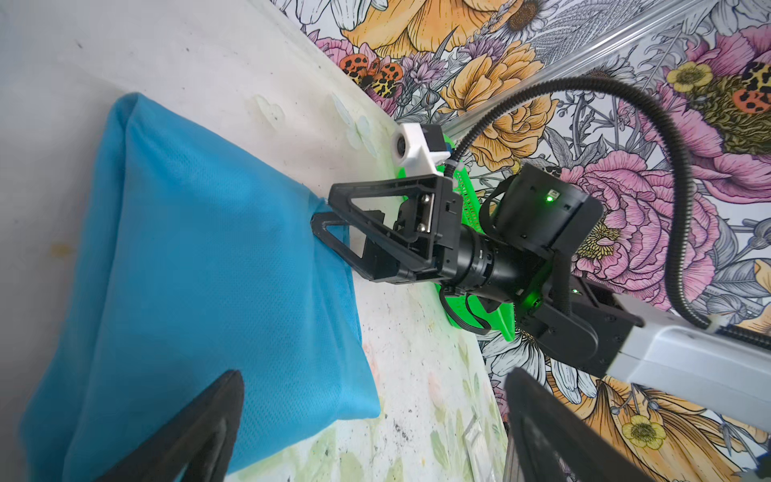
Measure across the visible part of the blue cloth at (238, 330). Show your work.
Physical span ≈ 18.4 cm
Edge pixels: (74, 283), (368, 367)
Span in pixels = √((368 - 74)² + (367 - 283)²) = 306 px
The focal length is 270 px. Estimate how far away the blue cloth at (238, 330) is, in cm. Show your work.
Distance from the camera = focal length · physical span / span in pixels = 270 · 18.4 / 306 = 16.2 cm
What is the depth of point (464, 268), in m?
0.235
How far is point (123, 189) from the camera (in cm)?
13.4
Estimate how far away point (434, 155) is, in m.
0.256
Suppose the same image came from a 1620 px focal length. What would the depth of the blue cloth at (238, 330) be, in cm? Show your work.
Distance from the camera = focal length · physical span / span in pixels = 1620 · 18.4 / 306 = 97.4 cm
